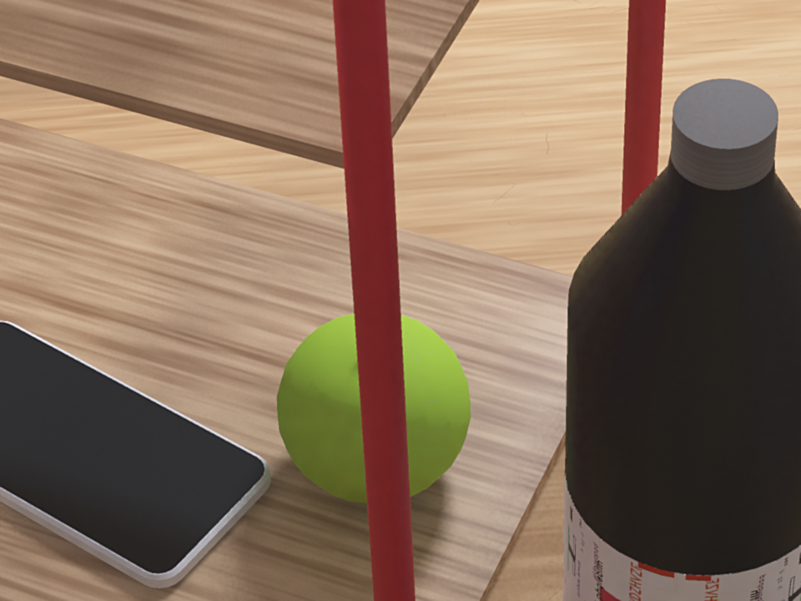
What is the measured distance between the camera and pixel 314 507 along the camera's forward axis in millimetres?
1040

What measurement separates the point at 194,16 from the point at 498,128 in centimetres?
42.3

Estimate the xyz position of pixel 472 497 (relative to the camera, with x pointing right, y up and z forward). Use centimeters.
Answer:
(2.9, -7.9, 104.0)

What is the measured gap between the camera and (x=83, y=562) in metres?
1.025

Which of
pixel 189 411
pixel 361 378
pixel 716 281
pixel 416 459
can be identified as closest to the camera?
pixel 716 281

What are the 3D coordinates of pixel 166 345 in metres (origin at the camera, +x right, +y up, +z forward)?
(-0.099, -0.019, 1.105)

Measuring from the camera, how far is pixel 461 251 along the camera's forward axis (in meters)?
1.137

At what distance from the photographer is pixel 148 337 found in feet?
3.635

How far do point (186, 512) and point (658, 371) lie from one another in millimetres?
314

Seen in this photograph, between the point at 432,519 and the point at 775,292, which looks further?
the point at 432,519

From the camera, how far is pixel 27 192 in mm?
1173

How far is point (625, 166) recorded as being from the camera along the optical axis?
1.059 meters

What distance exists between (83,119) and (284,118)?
472 mm

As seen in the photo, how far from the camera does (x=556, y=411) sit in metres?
1.071

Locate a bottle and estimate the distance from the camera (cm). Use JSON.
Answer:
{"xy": [690, 374], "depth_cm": 76.4}

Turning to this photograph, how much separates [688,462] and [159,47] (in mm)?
202

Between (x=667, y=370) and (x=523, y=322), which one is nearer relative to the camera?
(x=667, y=370)

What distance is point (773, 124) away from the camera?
0.737 metres
